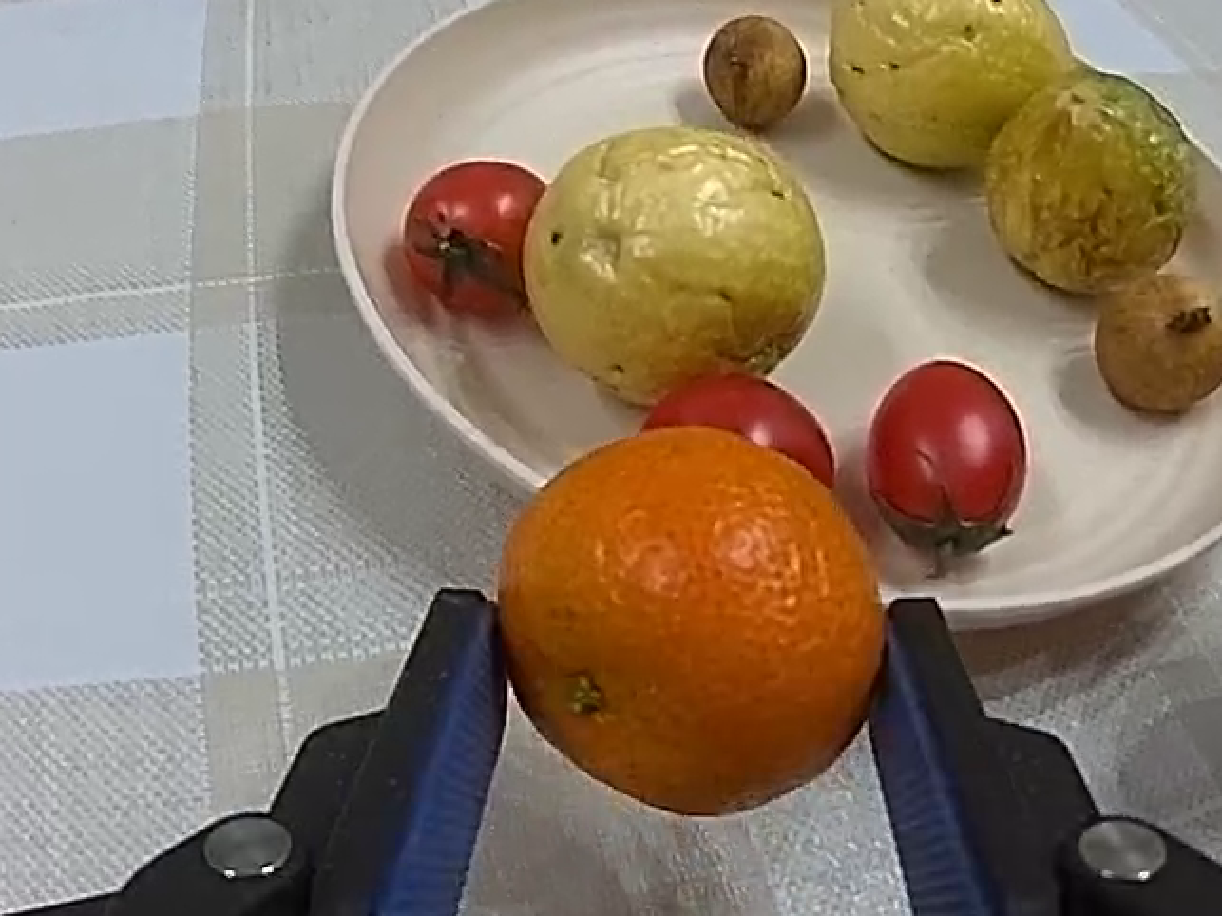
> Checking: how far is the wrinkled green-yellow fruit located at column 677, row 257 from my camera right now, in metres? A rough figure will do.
About 0.21 m.
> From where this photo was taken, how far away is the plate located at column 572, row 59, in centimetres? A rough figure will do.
About 33 cm.
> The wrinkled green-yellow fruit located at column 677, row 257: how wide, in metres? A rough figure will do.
About 0.06 m.
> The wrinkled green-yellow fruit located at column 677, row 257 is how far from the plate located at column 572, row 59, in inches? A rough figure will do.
About 5 in.
